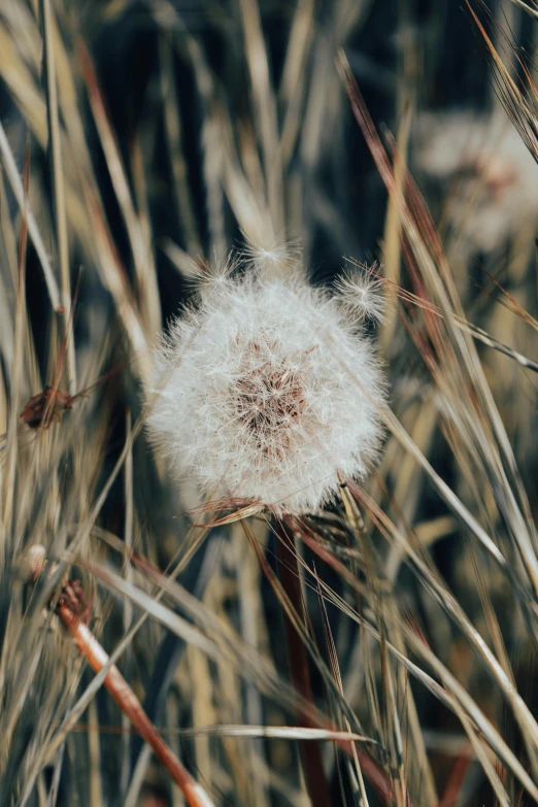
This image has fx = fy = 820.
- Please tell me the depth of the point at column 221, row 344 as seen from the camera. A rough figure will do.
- The point at column 221, row 344 appears at a camera distance of 6 inches.
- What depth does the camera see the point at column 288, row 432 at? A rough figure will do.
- From the look of it, the point at column 288, row 432 is 6 inches from the camera.
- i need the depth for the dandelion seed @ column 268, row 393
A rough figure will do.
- The dandelion seed @ column 268, row 393 appears at a camera distance of 6 inches.
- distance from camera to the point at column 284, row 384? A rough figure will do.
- In camera coordinates, the point at column 284, row 384 has a depth of 6 inches.
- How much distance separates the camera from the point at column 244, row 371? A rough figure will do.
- The camera sees the point at column 244, row 371 at a depth of 6 inches.
